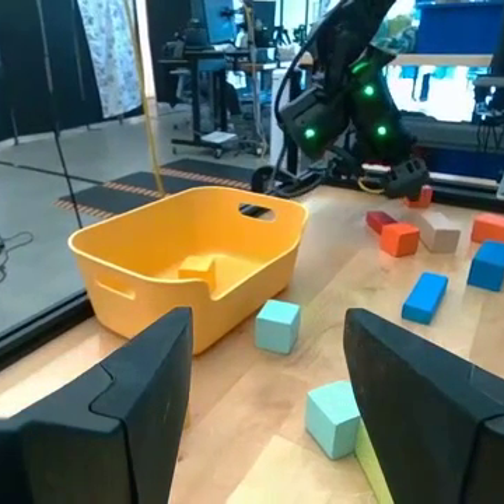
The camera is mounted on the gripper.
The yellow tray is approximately 20.9 cm in width.
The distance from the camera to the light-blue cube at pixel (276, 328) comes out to 35.9 cm.
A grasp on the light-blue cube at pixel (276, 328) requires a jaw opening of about 3.3 cm.
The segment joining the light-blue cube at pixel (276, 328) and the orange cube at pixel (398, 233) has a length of 23.7 cm.
